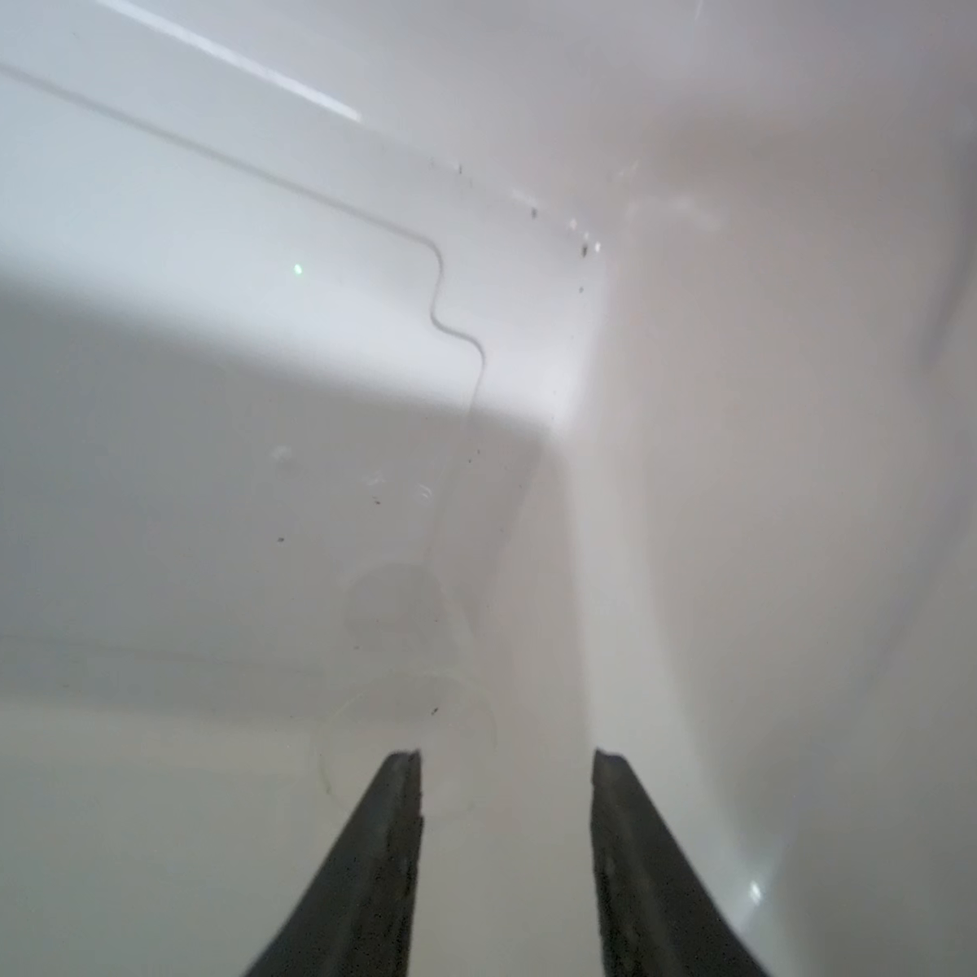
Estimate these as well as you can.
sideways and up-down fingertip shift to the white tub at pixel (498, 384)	0.0 cm left; 3.3 cm up
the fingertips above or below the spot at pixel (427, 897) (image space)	above
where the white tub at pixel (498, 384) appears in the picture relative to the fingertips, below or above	above
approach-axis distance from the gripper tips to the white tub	10.5 cm
